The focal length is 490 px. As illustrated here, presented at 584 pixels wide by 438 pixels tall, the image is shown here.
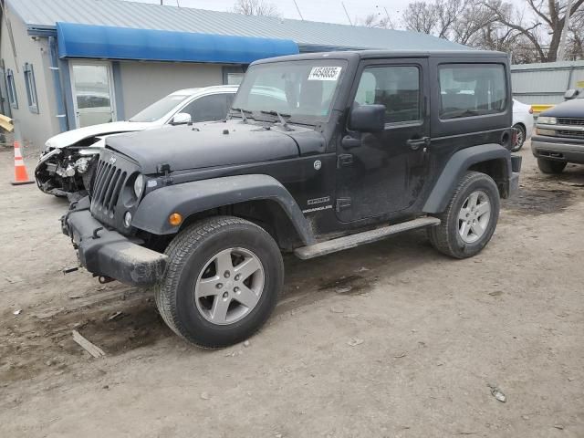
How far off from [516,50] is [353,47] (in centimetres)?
2776

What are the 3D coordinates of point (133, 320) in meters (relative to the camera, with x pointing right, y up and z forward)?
(-1.26, -0.81, 3.91)

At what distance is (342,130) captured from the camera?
13.0 feet

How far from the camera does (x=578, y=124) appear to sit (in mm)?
8461

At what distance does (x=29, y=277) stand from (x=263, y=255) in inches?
108

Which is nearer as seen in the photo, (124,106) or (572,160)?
(572,160)

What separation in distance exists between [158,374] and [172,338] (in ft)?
1.53

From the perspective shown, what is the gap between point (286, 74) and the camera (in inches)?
176

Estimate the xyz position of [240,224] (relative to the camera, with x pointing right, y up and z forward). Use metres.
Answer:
(-0.35, -0.04, 3.37)

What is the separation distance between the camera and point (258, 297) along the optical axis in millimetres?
3541

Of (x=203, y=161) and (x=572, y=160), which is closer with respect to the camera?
(x=203, y=161)

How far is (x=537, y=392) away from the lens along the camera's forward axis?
115 inches

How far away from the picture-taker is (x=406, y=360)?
3283 millimetres

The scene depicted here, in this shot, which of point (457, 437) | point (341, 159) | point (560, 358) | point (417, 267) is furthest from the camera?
point (417, 267)

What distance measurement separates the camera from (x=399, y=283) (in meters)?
4.57

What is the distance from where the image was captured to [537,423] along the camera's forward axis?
2.68m

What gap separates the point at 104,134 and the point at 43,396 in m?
5.48

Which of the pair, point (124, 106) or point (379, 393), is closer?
point (379, 393)

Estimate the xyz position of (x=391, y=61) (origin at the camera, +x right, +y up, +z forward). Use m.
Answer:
(0.86, 1.36, 4.27)

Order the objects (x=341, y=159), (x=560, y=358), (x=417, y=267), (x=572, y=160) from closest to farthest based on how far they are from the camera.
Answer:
(x=560, y=358), (x=341, y=159), (x=417, y=267), (x=572, y=160)

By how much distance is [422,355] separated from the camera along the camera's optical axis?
3.35 metres

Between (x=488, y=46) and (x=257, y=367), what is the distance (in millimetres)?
44635

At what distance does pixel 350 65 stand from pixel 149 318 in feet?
8.56
